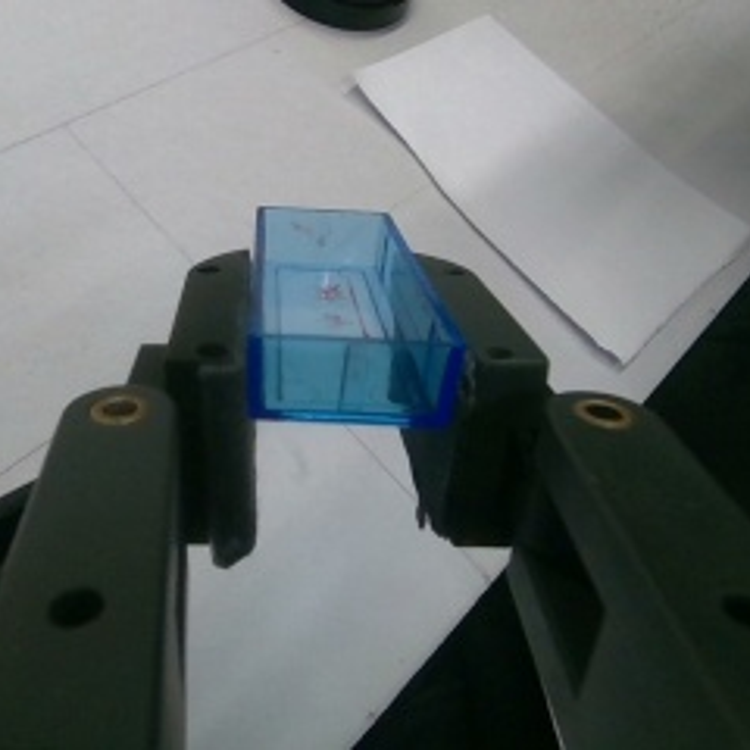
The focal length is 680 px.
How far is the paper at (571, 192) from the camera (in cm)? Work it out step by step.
Actual size ≈ 15.0 cm
Edges: (415, 47), (685, 298)
Apparent size = √((685 − 415)² + (298 − 47)²) = 369 px
Depth = focal length × actual size ÷ apparent size = 680 × 15.0 ÷ 369 = 27.6 cm
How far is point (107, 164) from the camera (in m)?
0.227
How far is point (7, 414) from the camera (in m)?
0.180
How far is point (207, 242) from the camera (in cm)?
22.1
